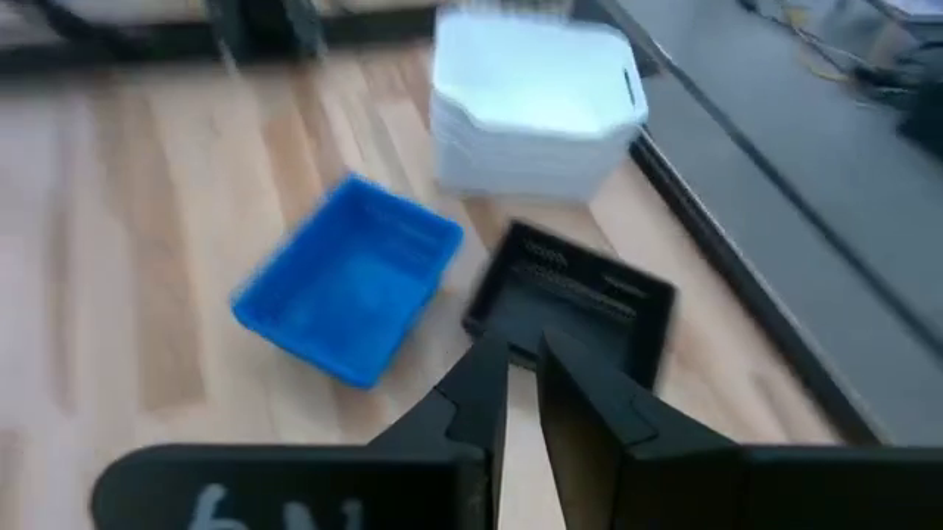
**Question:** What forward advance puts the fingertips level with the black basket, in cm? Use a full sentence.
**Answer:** Counting only the direction the gripper points, the black basket is ahead of the jaw tips by 33.0 centimeters.

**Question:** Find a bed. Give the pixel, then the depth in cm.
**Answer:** I don't see a bed.

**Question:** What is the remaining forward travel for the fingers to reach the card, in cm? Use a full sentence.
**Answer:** The camera can't see the card from here.

